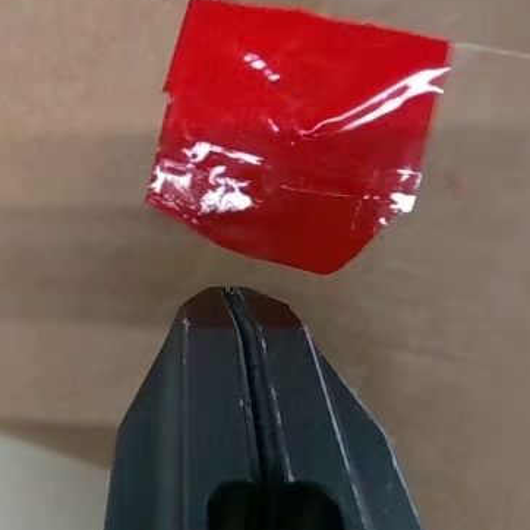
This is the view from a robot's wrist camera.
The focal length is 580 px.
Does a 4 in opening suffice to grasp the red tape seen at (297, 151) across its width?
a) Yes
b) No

a) Yes

